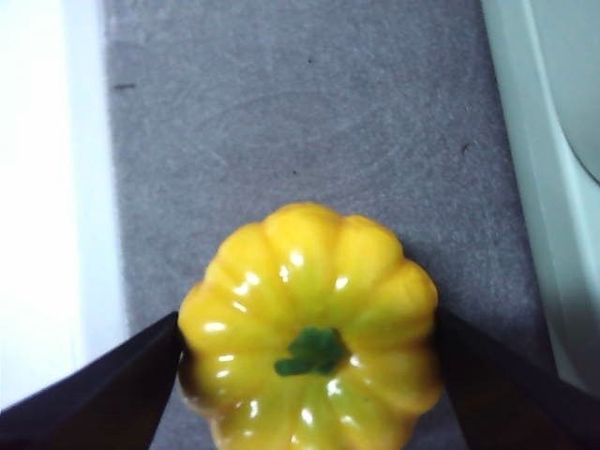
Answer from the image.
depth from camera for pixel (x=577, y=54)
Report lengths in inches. 4.3in.
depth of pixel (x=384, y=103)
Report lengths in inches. 6.8in.
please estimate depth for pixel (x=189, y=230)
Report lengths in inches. 6.6in.
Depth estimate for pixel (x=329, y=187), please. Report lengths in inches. 6.6in.
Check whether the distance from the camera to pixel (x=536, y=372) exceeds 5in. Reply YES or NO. NO.
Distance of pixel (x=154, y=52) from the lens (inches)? 7.0in.
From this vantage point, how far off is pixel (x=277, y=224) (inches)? 4.4in.
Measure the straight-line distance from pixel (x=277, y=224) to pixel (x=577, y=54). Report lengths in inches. 3.5in.
